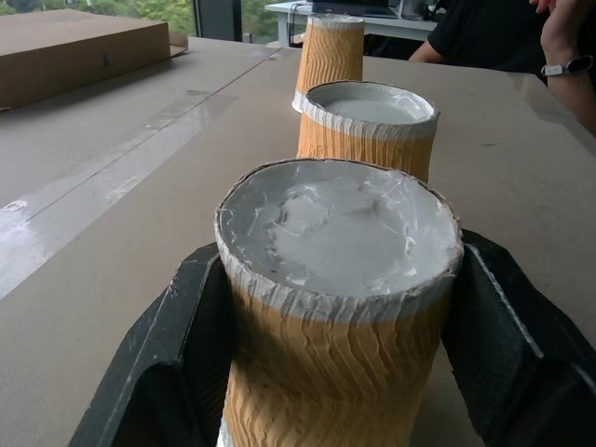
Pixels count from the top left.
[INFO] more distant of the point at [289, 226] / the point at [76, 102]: The point at [76, 102].
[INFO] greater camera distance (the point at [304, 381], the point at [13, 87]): The point at [13, 87].
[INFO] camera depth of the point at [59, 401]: 11.7 cm.
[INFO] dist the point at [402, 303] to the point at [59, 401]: 11.7 cm.
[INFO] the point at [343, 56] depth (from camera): 31.9 cm.
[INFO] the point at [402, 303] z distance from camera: 6.6 cm.
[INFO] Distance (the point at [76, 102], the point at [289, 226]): 34.8 cm.
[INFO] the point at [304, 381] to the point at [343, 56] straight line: 30.7 cm.
